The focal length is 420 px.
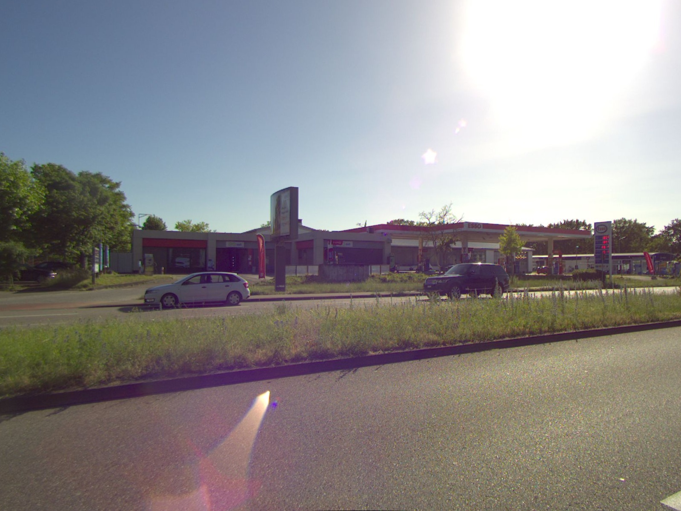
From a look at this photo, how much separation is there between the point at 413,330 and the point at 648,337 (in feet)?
15.3

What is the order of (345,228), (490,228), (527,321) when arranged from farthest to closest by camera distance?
(490,228)
(345,228)
(527,321)

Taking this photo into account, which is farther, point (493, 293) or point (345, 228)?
point (345, 228)

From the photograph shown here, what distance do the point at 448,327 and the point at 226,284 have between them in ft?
43.3

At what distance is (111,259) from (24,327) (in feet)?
131

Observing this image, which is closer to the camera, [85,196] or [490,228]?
[85,196]

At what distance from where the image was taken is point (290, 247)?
50882 millimetres

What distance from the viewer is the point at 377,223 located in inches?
1921

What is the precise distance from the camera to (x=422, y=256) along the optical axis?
58.3m

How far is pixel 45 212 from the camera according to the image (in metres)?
27.8

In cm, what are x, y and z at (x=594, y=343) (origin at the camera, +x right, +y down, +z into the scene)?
(444, 147, 706)

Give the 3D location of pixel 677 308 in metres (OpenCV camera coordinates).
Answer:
(8.94, 1.36, 10.62)

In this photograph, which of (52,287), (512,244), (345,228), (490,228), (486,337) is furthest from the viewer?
(490,228)

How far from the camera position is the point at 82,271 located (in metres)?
28.4

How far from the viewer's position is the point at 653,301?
35.6 ft

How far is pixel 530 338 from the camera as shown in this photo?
7.43 m

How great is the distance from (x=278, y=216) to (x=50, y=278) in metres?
14.7

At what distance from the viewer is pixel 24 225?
89.5 feet

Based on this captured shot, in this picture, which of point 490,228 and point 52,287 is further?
point 490,228

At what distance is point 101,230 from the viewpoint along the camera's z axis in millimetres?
36321

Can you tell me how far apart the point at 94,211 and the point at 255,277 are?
52.9 feet

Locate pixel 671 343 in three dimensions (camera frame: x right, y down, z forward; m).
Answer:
(5.95, 1.51, 7.17)

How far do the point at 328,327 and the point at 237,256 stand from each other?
4984cm
